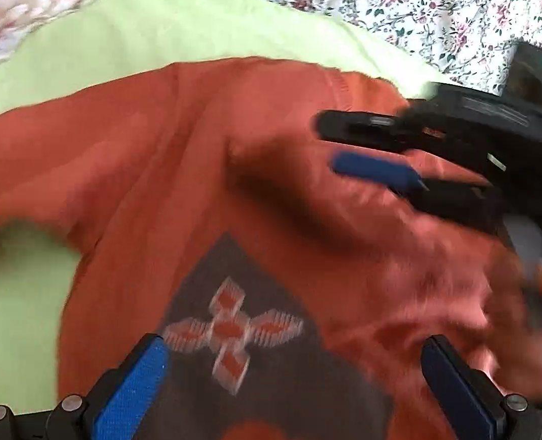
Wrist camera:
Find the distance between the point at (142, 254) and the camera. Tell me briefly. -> Estimated at 15.6 cm.
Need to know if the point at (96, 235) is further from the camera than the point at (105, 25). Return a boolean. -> False
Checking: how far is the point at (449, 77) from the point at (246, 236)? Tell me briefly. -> Roughly 47.3 cm in a straight line.
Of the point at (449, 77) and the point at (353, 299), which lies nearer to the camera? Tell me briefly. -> The point at (353, 299) is closest.
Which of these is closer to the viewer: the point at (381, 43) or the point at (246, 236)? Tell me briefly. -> It looks like the point at (246, 236) is nearer.
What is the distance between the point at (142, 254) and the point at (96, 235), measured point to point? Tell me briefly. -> Around 3.1 cm.
